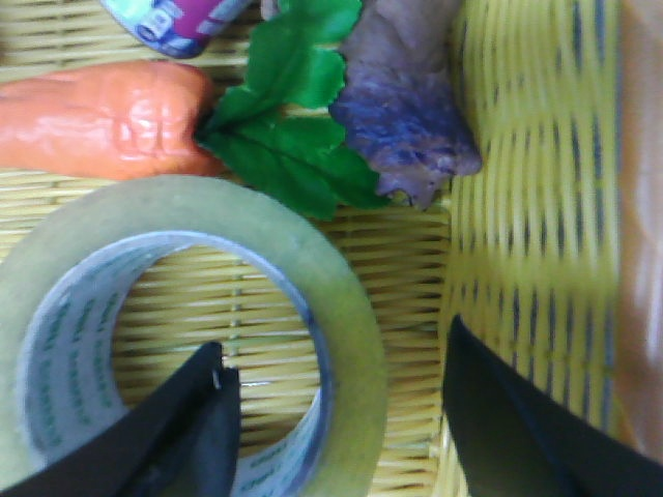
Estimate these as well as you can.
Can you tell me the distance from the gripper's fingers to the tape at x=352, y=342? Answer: 1.6 cm
